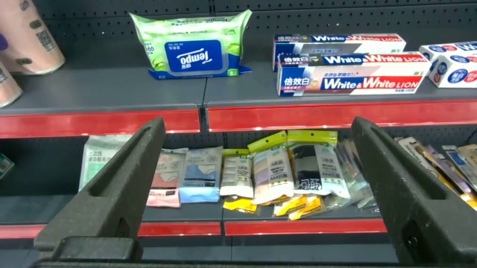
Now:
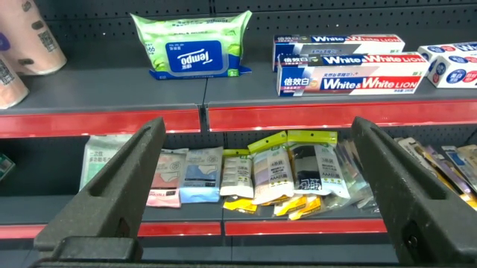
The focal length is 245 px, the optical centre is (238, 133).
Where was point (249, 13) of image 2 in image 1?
[249, 12]
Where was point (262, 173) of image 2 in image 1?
[262, 172]
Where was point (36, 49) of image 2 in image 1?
[34, 48]
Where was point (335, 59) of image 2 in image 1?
[335, 58]
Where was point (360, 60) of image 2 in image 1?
[361, 60]
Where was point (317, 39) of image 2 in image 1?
[317, 38]
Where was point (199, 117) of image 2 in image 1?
[198, 118]
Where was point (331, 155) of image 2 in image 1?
[331, 155]
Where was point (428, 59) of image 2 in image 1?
[430, 59]
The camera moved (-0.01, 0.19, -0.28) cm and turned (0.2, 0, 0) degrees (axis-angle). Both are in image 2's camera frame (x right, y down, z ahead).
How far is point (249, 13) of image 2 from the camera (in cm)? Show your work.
Match in image 1: (249, 12)
Lens distortion: small
With the camera's turn undone = (249, 12) rotated by (-0.2, 0, 0) degrees = (249, 13)
Shift in x = 249 - 249 = 0 px, too small to triangulate
Depth: about 38.8 cm
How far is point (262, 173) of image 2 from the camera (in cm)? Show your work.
Match in image 1: (262, 172)
Lens distortion: small
With the camera's turn undone = (262, 172) rotated by (-0.2, 0, 0) degrees = (262, 173)
Shift in x = 262 - 262 = 0 px, too small to triangulate
Depth: about 73.6 cm
